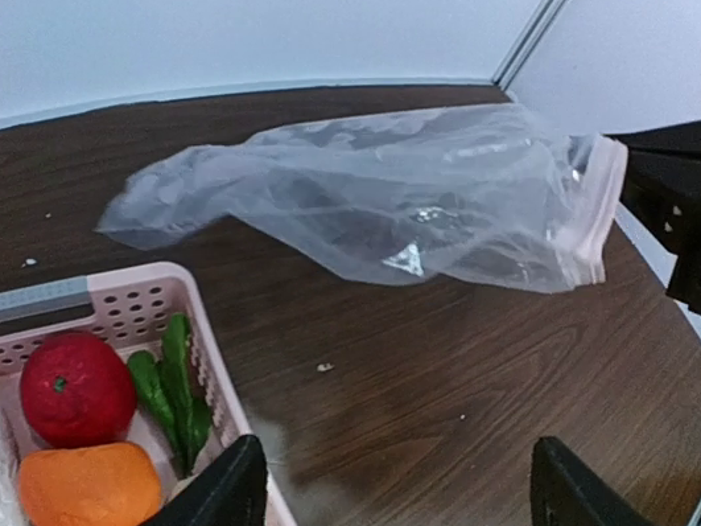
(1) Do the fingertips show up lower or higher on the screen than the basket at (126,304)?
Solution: lower
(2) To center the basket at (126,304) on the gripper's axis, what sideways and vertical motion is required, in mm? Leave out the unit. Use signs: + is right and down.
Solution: -167, 51
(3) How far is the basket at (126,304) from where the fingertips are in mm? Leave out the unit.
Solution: 219
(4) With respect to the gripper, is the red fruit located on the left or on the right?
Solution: left
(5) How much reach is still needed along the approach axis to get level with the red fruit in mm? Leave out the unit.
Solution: 73
